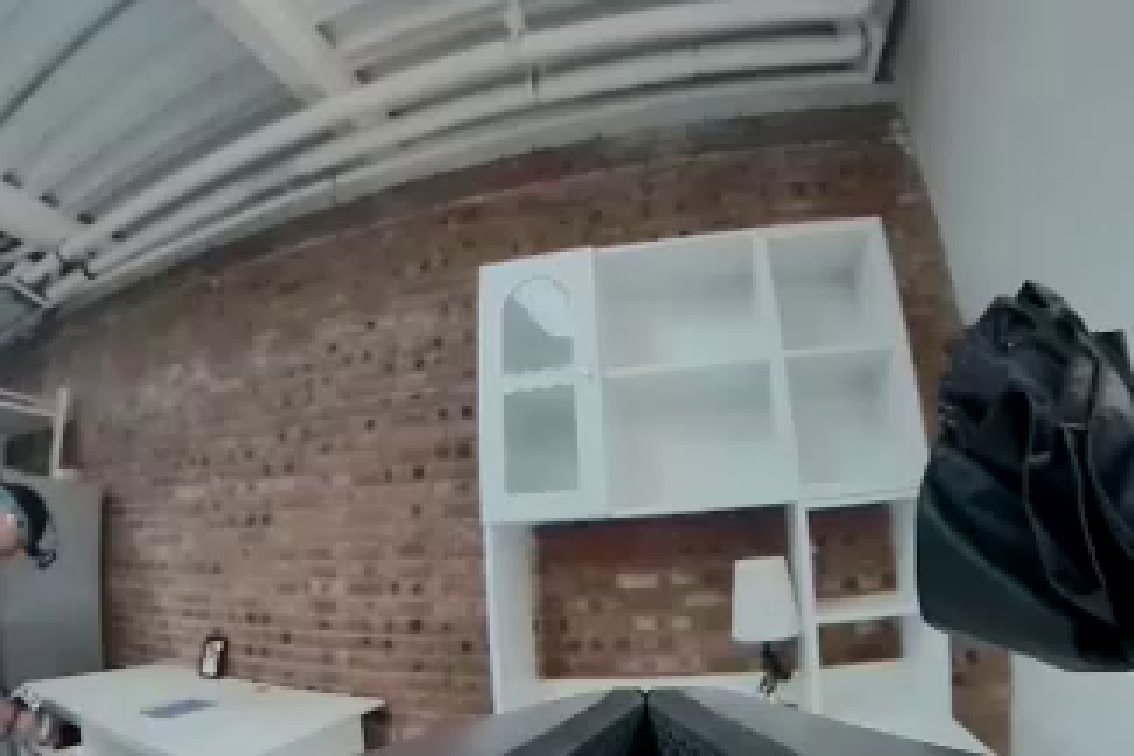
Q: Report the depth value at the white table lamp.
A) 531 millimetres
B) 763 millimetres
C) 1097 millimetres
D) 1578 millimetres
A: C
